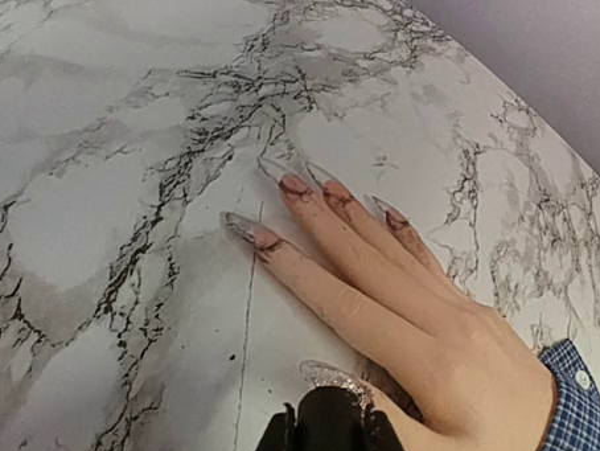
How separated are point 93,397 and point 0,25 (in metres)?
0.178

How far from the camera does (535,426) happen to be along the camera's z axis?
0.144m

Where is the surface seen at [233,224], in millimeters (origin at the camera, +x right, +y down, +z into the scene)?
(-26, 0, 171)

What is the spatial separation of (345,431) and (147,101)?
6.43 inches

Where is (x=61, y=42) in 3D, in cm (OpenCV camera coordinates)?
(-11.7, -8.6, 18.3)

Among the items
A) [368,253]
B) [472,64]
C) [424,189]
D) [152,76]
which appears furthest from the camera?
[472,64]

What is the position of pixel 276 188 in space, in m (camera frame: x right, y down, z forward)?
(-0.010, -0.016, 0.196)

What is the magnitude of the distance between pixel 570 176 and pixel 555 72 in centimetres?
13.9

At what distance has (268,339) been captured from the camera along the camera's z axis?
0.157 meters

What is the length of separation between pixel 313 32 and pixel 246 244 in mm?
180

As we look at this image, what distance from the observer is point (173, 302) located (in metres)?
0.148

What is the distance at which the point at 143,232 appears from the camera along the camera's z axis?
0.513 ft

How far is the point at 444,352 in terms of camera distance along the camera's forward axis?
0.150 metres

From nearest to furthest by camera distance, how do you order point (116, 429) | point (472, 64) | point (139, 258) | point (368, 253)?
point (116, 429) → point (139, 258) → point (368, 253) → point (472, 64)

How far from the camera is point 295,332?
0.533 feet

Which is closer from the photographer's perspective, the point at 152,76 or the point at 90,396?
the point at 90,396

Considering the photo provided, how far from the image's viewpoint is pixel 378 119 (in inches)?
10.25

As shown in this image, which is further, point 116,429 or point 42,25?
point 42,25

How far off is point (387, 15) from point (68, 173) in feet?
1.032

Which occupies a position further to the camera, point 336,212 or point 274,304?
point 336,212

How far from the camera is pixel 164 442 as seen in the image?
122 millimetres

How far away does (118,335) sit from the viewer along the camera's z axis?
0.438 feet

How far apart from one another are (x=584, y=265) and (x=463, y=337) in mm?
205
